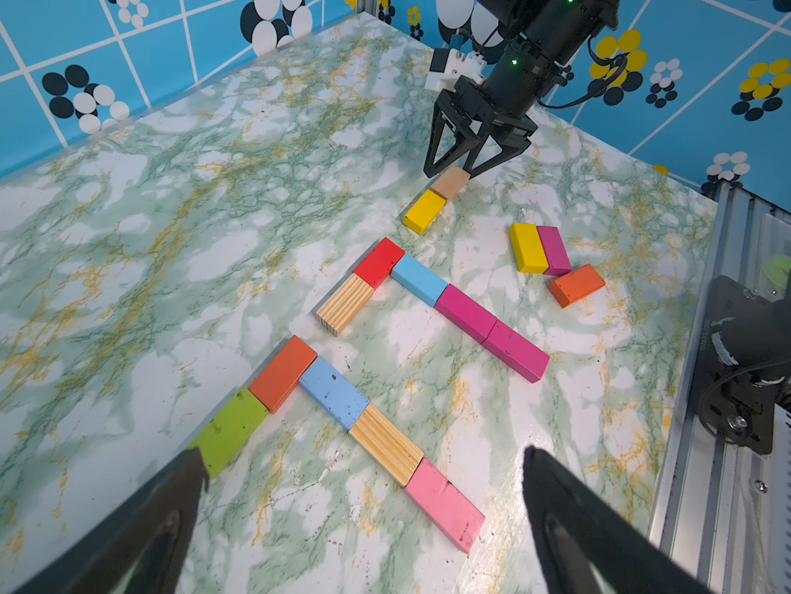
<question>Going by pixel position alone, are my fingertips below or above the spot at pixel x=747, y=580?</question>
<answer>Above</answer>
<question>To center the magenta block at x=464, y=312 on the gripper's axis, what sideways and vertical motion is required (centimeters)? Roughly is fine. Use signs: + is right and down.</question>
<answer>(11, 10)</answer>
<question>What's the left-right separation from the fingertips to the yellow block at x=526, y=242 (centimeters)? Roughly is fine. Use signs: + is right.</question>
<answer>21</answer>
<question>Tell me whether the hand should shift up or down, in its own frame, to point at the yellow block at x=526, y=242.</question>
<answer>down</answer>
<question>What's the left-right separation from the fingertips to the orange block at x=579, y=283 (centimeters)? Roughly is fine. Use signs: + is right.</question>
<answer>26</answer>
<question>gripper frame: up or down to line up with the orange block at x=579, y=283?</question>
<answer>down</answer>
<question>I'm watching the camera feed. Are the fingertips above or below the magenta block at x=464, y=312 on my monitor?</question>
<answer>Below</answer>
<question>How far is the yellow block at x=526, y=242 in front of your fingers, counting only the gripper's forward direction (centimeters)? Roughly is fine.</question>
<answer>32</answer>
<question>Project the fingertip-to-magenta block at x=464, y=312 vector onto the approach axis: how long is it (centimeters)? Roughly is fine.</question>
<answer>23</answer>
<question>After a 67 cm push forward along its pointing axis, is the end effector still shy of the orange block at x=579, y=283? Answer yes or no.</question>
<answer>No</answer>
